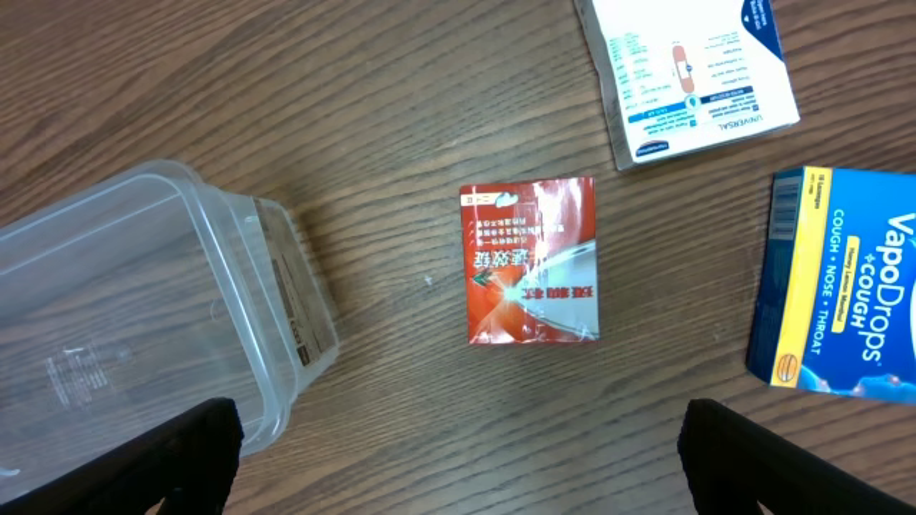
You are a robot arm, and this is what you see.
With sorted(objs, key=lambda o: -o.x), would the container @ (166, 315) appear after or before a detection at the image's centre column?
after
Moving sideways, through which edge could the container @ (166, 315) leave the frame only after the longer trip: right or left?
right
